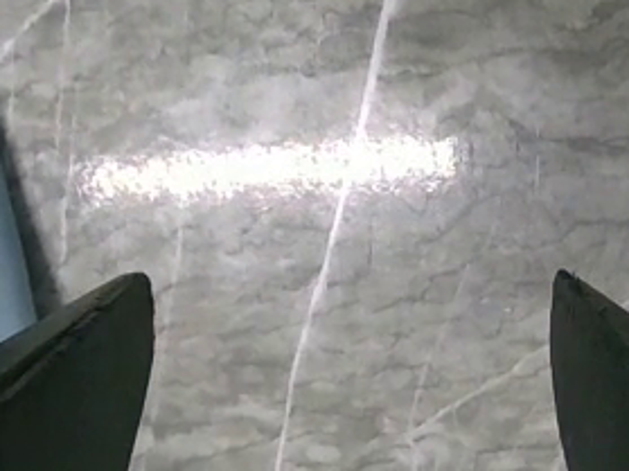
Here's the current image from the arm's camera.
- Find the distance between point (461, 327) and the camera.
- 22.7 centimetres
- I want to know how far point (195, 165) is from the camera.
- 23.1 centimetres
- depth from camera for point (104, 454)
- 12.8 centimetres
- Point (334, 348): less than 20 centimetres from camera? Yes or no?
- no
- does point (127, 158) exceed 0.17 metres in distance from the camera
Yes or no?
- yes
